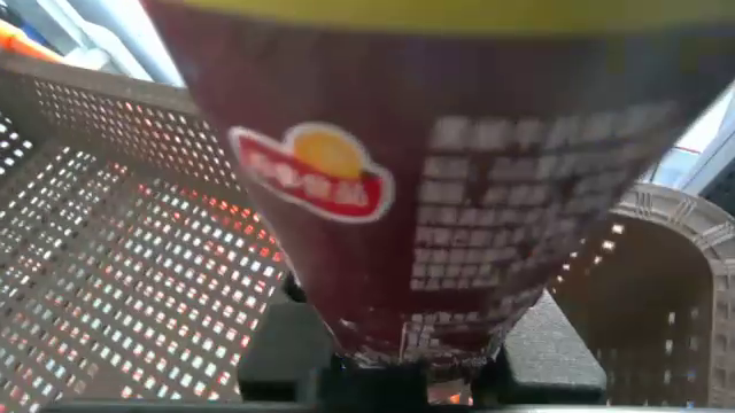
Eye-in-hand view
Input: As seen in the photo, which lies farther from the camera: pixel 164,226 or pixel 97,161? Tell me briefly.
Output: Out of pixel 164,226 and pixel 97,161, the one further from the camera is pixel 97,161.
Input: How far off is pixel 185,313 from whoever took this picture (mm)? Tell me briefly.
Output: From where the picture was taken, pixel 185,313 is about 254 millimeters away.
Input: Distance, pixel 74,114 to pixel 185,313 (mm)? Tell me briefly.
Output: The distance separating pixel 74,114 and pixel 185,313 is roughly 204 millimeters.
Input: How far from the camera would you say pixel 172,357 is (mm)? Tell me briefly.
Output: The estimated depth of pixel 172,357 from the camera is 241 millimeters.
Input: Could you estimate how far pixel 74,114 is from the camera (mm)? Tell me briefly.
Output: The range from the camera to pixel 74,114 is 312 millimeters.
